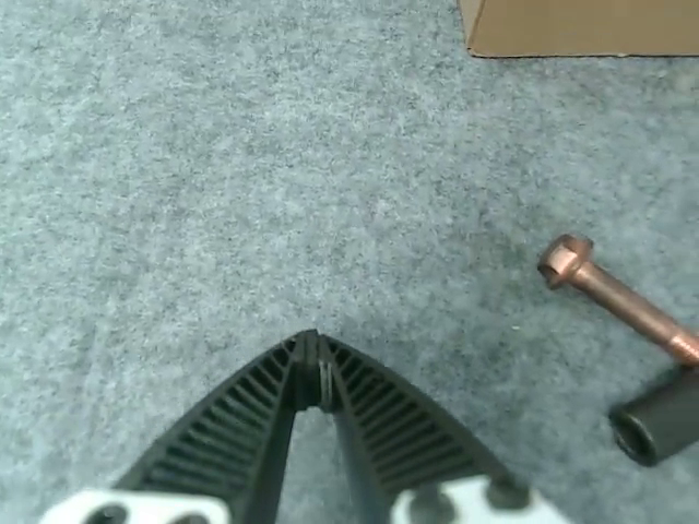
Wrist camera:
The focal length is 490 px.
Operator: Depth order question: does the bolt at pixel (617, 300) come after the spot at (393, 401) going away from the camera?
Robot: yep
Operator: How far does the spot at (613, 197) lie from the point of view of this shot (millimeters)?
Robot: 187 millimeters
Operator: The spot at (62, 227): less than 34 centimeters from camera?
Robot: yep
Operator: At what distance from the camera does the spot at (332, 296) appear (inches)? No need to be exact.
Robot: 7 inches
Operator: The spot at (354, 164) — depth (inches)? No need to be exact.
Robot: 8 inches
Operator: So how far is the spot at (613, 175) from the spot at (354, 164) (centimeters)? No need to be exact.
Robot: 10 centimeters
